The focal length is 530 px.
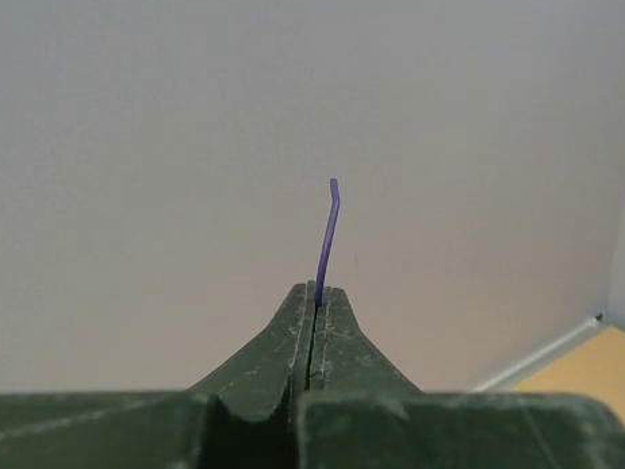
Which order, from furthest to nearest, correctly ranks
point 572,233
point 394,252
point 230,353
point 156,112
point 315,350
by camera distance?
point 572,233 > point 394,252 > point 230,353 > point 156,112 > point 315,350

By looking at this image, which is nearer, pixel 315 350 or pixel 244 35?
pixel 315 350

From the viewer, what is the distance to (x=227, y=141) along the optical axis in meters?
0.506

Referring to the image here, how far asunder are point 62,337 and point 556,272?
2.396 feet

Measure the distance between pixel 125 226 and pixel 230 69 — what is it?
0.171 meters

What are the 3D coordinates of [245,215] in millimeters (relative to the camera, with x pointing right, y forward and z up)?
(-68, 546, 19)

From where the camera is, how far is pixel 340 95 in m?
0.542

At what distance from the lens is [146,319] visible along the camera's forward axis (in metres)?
0.538

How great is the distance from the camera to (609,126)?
77.6 centimetres

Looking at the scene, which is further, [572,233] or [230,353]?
[572,233]

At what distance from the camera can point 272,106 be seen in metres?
0.513

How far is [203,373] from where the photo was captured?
1.954 ft

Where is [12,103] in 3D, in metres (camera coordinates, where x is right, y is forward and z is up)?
(-0.228, 0.413, 0.100)

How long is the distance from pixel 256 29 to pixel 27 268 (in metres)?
0.289

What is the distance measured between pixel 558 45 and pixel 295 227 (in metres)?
0.416

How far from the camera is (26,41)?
15.85 inches

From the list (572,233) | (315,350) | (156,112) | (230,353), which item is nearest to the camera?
(315,350)

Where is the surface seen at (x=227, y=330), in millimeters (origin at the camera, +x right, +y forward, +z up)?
(-93, 590, -106)

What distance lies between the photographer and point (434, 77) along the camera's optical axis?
0.589 metres

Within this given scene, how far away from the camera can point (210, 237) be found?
536 mm

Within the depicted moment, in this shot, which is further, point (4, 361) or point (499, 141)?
point (499, 141)

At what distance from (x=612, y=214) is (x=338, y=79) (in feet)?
1.980

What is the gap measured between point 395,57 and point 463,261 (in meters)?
0.312
